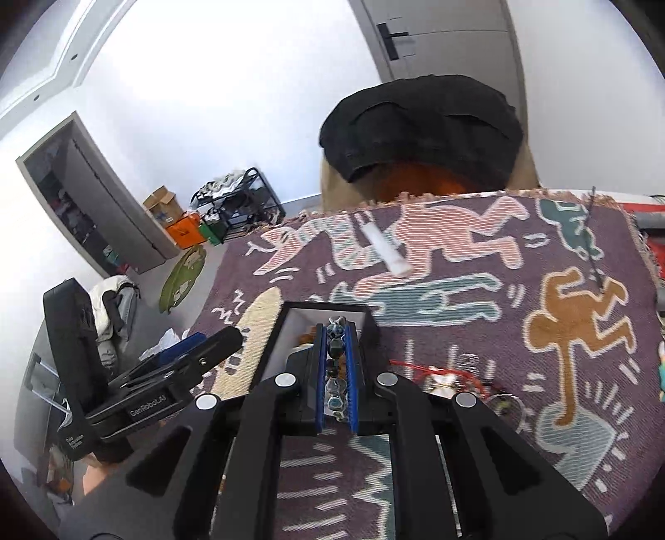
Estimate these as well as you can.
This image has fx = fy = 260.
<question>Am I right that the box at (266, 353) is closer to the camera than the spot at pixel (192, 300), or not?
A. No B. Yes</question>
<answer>B</answer>
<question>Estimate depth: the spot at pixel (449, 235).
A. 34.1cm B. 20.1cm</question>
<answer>A</answer>
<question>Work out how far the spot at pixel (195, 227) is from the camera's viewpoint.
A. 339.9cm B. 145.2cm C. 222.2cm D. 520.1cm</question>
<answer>C</answer>
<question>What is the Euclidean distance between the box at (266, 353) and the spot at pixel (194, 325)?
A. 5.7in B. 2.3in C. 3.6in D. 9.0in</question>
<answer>D</answer>
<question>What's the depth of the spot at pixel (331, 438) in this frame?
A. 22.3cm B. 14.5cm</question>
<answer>A</answer>
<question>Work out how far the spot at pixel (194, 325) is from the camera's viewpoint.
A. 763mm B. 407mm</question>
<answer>B</answer>
